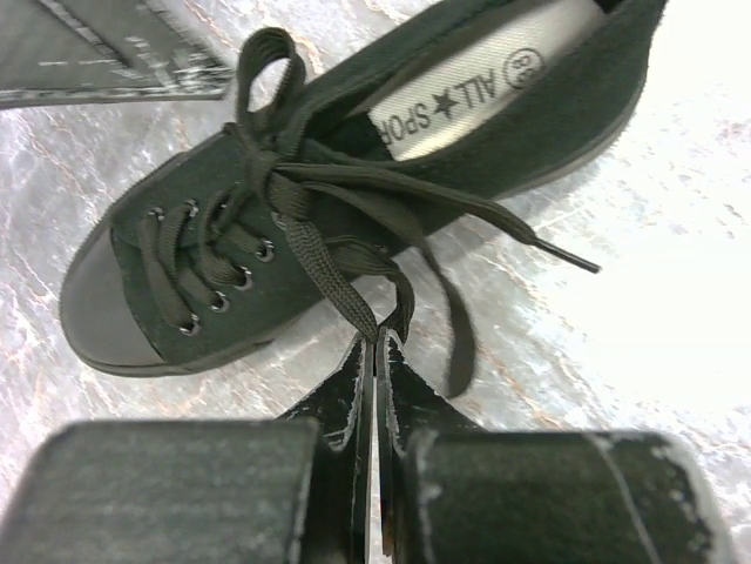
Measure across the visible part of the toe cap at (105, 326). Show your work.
Actual size ≈ 5.3 cm
Edges: (78, 258), (124, 373)
Apparent size = sqrt((124 - 78)^2 + (373 - 258)^2) = 124 px
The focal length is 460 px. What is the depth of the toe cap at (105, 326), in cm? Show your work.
Distance from the camera = focal length * actual size / apparent size = 460 * 5.3 / 124 = 19.7 cm
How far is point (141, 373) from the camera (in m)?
0.194
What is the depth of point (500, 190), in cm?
14.1
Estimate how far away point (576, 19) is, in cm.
14.1
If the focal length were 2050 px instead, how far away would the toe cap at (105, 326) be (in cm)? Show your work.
Distance from the camera = focal length * actual size / apparent size = 2050 * 5.3 / 124 = 87.6 cm
